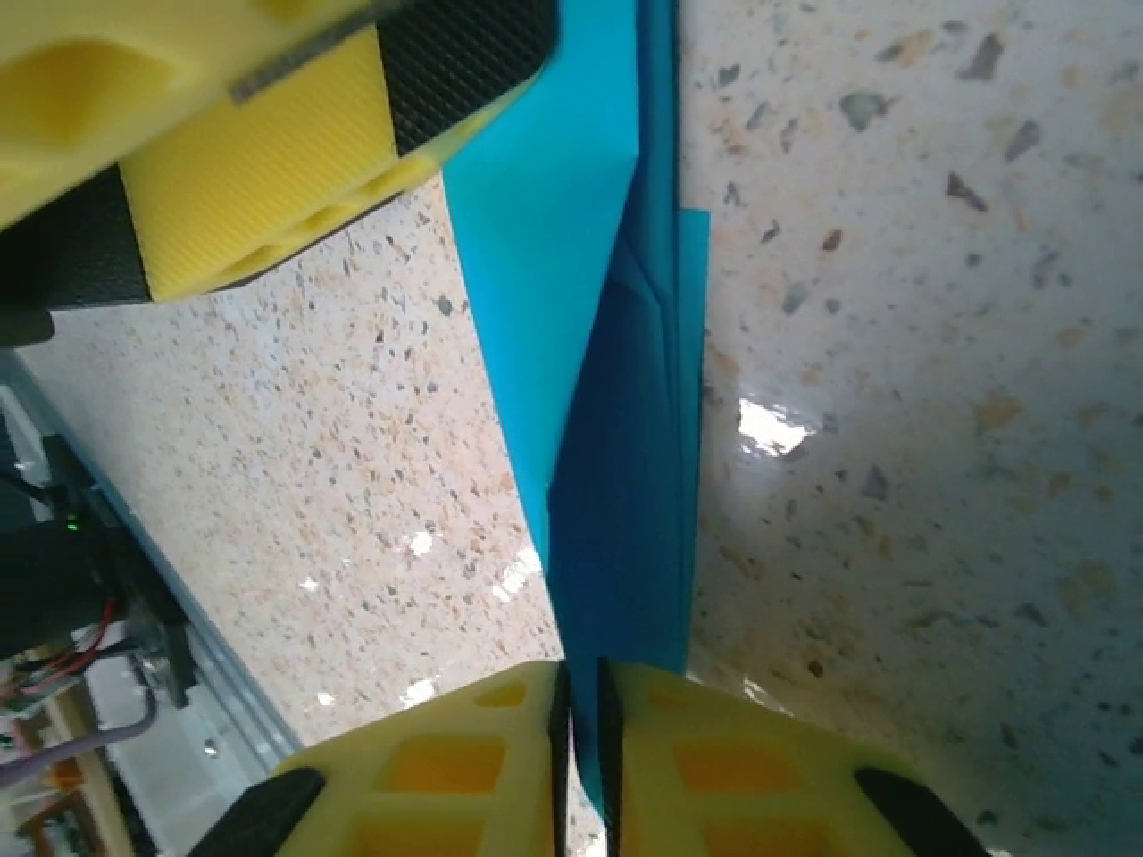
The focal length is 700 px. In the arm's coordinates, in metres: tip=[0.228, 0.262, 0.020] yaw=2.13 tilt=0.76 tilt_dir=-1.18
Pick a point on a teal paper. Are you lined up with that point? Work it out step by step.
Teal paper: pixel (618, 447)
Going straight down, the gripper lands at: (588, 692)
Error right in the image: about -0.003 m
Error up in the image: about 0.031 m
Image right, in the arm's axes = (cos(yaw), sin(yaw)) = (cos(2.13), sin(2.13)) = (-0.531, 0.848)
Image up, in the arm's axes = (-sin(yaw), cos(yaw)) = (-0.848, -0.531)
Move = error right * image right + error up * image up = -0.003 * (-0.531, 0.848) + 0.031 * (-0.848, -0.531) = (-0.025, -0.019) m
Goal = tip + move = (0.228, 0.262) + (-0.025, -0.019) = (0.203, 0.243) m
Distance to move = sqrt((-0.025)^2 + (-0.019)^2) = 0.031 m
Lined up (within 0.02 m)? 0.031 >= 0.02, so no
